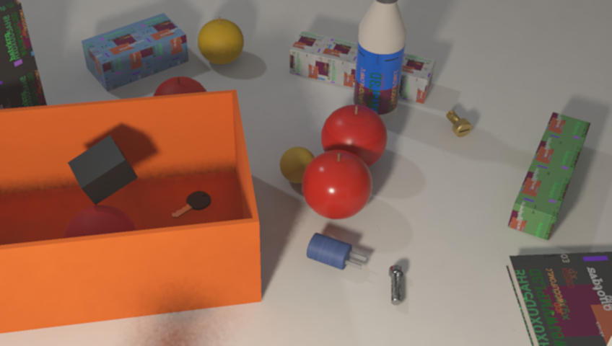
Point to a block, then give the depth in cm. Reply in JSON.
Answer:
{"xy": [102, 170], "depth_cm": 80.5}

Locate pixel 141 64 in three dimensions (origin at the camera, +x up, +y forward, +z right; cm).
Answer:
(14.5, 107.2, -22.0)

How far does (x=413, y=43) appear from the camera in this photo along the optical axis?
1.163m

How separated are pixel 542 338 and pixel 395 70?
1.212ft

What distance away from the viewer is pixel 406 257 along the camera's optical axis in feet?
2.849

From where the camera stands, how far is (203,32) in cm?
108.3

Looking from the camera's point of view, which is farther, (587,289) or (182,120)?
(182,120)

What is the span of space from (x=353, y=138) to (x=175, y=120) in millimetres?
202

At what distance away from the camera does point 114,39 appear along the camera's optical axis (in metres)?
1.074

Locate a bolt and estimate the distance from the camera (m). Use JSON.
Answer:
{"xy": [395, 283], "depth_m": 0.827}

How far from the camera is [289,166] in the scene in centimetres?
92.1

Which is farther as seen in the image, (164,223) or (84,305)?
(164,223)

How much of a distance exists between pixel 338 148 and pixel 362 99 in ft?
0.372

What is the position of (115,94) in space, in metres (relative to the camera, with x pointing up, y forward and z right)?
(0.104, 1.063, -0.251)

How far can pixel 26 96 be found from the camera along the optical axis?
0.975 meters

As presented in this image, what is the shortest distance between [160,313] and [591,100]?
2.091 feet

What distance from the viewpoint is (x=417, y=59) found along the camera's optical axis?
1.067 meters

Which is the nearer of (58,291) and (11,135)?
(58,291)

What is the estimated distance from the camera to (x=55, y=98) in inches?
41.48
